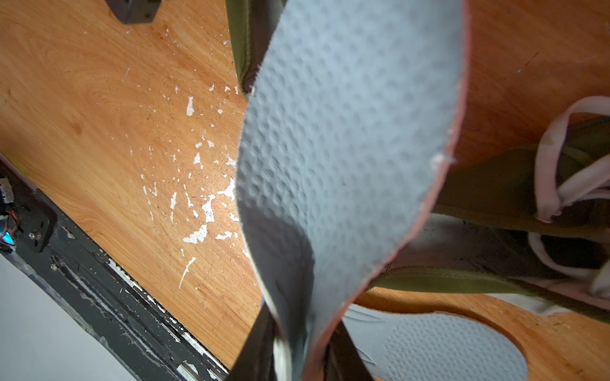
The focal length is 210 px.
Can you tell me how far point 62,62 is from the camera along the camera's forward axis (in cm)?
27.6

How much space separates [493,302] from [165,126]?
373 mm

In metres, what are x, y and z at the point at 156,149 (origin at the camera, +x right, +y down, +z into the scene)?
(-0.171, -0.040, 0.257)

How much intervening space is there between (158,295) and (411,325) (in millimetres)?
305

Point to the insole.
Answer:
[347,148]

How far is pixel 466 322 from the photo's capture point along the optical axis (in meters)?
0.194

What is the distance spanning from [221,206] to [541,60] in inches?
12.09

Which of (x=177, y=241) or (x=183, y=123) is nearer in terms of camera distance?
(x=183, y=123)

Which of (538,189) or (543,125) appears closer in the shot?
(538,189)

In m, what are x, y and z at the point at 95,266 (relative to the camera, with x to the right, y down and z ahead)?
(-0.293, 0.110, 0.309)

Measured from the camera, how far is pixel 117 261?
294mm

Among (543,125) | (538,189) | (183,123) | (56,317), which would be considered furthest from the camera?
(56,317)

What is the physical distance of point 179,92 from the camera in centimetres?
24.0

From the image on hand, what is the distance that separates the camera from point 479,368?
19.8 centimetres

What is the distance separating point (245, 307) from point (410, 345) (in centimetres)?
17.9

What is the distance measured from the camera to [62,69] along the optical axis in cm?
27.7

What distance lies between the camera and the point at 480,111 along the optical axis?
0.176 metres

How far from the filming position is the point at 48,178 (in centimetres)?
30.7
